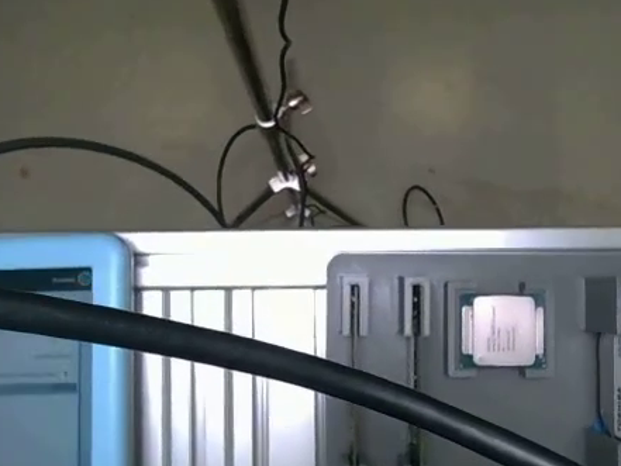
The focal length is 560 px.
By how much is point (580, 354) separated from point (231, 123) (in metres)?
1.03

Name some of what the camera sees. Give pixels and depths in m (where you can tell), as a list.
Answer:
- black cable (290, 361)
- slatted bench (218, 397): 0.347 m
- grey parts tray (518, 418): 0.334 m

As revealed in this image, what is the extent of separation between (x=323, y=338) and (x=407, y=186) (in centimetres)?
91.3

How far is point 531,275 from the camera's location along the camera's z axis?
34.5 centimetres

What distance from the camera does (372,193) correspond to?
1.23 metres

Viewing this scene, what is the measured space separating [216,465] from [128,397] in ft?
0.24

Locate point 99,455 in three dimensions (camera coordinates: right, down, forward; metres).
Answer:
(-0.120, 0.126, 0.304)

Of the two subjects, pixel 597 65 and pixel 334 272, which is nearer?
pixel 334 272

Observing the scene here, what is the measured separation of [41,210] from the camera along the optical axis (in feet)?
4.00

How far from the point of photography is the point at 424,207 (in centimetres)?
121.3

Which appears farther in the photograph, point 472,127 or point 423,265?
point 472,127

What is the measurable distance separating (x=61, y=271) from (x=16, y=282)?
0.092ft

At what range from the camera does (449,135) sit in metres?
1.24

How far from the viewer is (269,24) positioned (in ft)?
4.20

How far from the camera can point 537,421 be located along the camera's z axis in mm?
334

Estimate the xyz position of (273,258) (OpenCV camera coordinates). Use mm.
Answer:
(-23, 17, 356)

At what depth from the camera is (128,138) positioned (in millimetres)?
1250

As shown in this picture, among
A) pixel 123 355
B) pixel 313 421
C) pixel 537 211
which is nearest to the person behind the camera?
pixel 123 355
